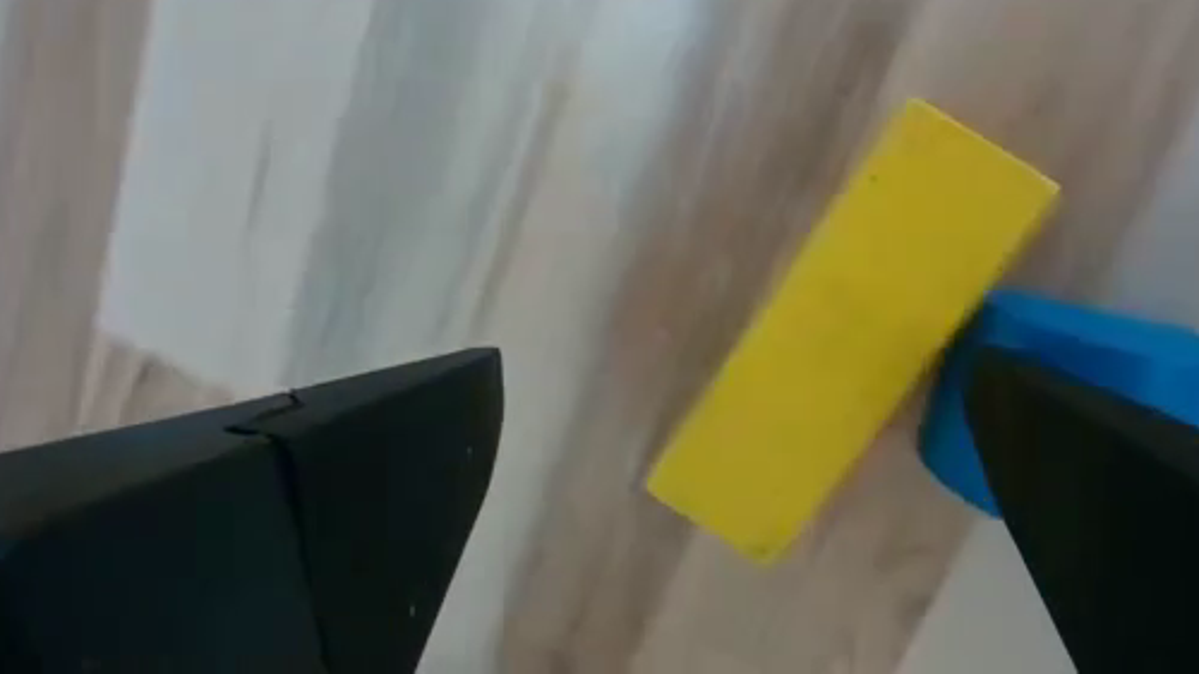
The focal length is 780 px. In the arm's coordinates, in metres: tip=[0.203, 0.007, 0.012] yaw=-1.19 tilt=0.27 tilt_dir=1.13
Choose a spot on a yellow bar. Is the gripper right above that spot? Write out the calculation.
Yellow bar: at (854, 329)
Where the gripper would land: (746, 355)
Error right in the image: about 0.017 m
Error up in the image: about 0.005 m
Image right, in the arm's axes = (cos(yaw), sin(yaw)) = (cos(-1.19), sin(-1.19)) = (0.372, -0.928)
Image up, in the arm's axes = (-sin(yaw), cos(yaw)) = (0.928, 0.372)
Move = error right * image right + error up * image up = 0.017 * (0.372, -0.928) + 0.005 * (0.928, 0.372) = (0.011, -0.014) m
New position = tip + move = (0.203, 0.007) + (0.011, -0.014) = (0.214, -0.007) m
Distance to move = sqrt(0.011^2 + (-0.014)^2) = 0.018 m
Lined up (within 0.02 m)? 0.018 < 0.02, so yes
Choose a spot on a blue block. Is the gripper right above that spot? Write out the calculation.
Blue block: at (1135, 360)
Where the gripper would land: (746, 355)
Error right in the image: about 0.055 m
Error up in the image: about 0.004 m
Image right, in the arm's axes = (cos(yaw), sin(yaw)) = (cos(-1.19), sin(-1.19)) = (0.372, -0.928)
Image up, in the arm's axes = (-sin(yaw), cos(yaw)) = (0.928, 0.372)
Move = error right * image right + error up * image up = 0.055 * (0.372, -0.928) + 0.004 * (0.928, 0.372) = (0.024, -0.050) m
New position = tip + move = (0.203, 0.007) + (0.024, -0.050) = (0.227, -0.043) m
Distance to move = sqrt(0.024^2 + (-0.050)^2) = 0.055 m
Lined up (within 0.02 m)? 0.055 >= 0.02, so no
